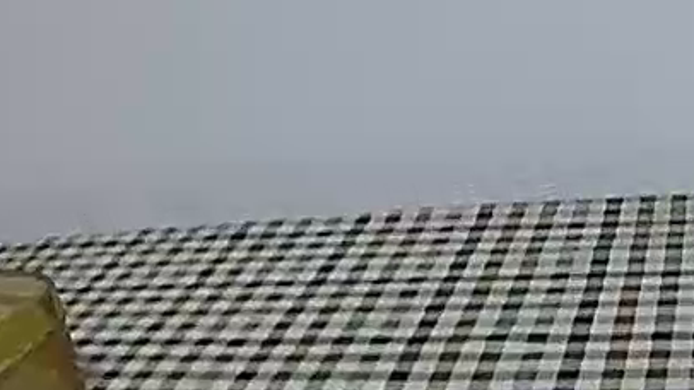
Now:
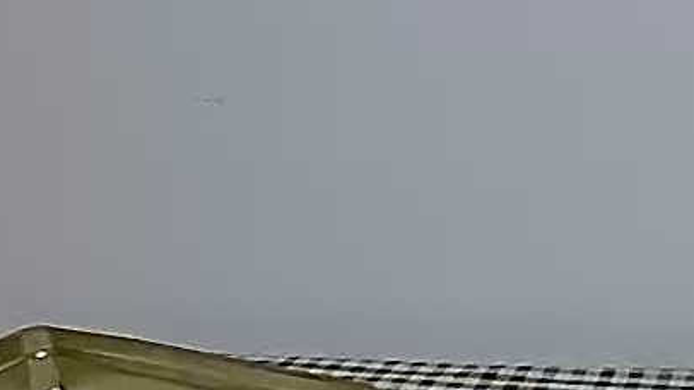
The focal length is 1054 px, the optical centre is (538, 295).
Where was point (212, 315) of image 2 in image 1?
out of view
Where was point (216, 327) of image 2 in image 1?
out of view
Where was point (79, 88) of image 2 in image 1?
out of view
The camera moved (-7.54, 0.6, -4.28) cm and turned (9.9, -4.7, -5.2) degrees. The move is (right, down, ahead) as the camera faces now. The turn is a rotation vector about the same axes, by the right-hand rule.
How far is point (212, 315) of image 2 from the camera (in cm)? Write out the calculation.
Match in image 1: out of view, so can't triangulate
Depth ~ 62.5 cm
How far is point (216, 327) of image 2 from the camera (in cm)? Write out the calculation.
Match in image 1: out of view, so can't triangulate
Depth ~ 62.8 cm
